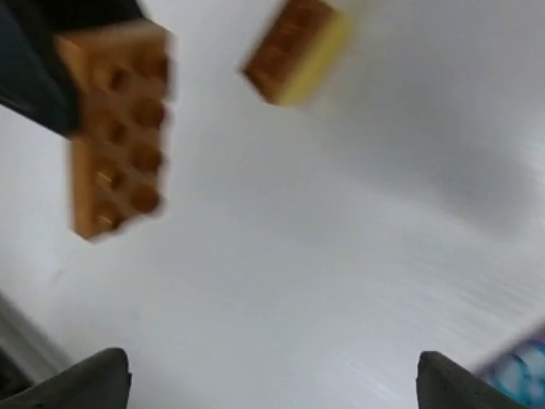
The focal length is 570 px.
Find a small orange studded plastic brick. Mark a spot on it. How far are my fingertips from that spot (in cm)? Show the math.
Where the fingertips would meet: pixel (270, 362), depth ≈ 14.9 cm
Small orange studded plastic brick: pixel (121, 61), depth ≈ 15.4 cm
Ahead = object depth - fingertip depth = 15.4 - 14.9 = 0.5 cm
Right of the fingertips ≈ -4.1 cm
Down from the fingertips ≈ -8.1 cm
Total distance = √(ahead² + right² + down²) = √(0.5² + (-4.1)² + (-8.1)²) = 9.1 cm
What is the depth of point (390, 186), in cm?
32.1
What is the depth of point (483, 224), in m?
0.289
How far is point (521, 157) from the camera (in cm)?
27.5
